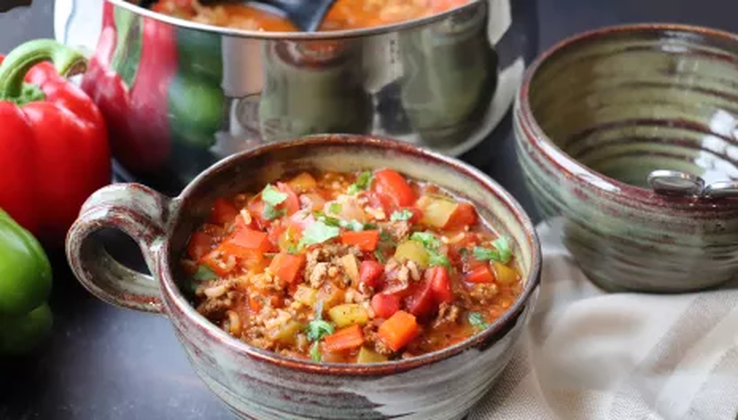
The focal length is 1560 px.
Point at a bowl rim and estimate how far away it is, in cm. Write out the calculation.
Position in the image: (353, 366)
Opposite edges: (163, 264), (541, 258)
Apparent size = sqrt((541 - 163)^2 + (264 - 258)^2) = 378 px
True size: about 13.0 cm
Depth = focal length * true size / apparent size = 1560 * 13.0 / 378 = 53.7 cm
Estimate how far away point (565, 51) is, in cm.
68.1
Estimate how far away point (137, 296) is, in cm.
57.5
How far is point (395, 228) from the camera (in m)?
0.59
